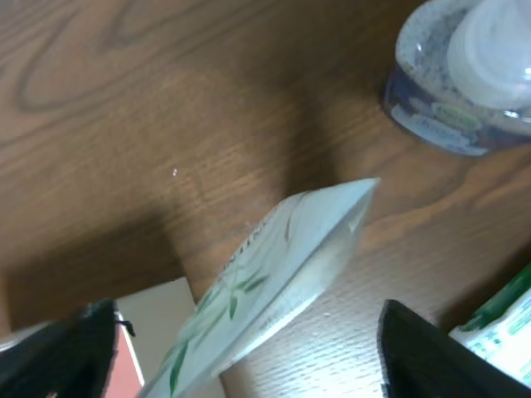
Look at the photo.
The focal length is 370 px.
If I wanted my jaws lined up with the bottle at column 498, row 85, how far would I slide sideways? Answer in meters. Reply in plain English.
The lateral move that lines the hand up with the bottle at column 498, row 85 is 0.090 meters right.
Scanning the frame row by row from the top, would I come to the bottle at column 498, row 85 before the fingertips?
Yes.
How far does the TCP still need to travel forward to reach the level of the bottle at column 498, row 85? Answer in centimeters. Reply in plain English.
The fingertips would come level with the bottle at column 498, row 85 after a forward move of 6.2 centimeters.
